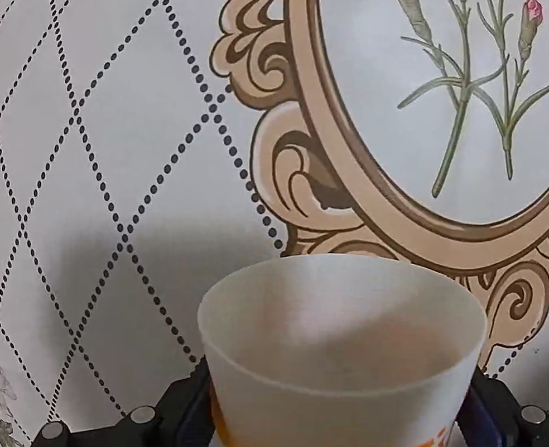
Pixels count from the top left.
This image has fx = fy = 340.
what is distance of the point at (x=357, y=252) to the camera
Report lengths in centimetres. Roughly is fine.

13cm.

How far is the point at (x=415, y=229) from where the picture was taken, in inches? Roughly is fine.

5in.

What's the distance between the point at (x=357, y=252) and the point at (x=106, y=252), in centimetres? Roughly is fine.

11cm.

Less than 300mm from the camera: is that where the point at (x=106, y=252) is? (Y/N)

Y.

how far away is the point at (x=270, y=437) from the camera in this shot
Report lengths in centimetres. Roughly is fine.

7cm.

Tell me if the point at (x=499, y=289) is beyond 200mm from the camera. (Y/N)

N.

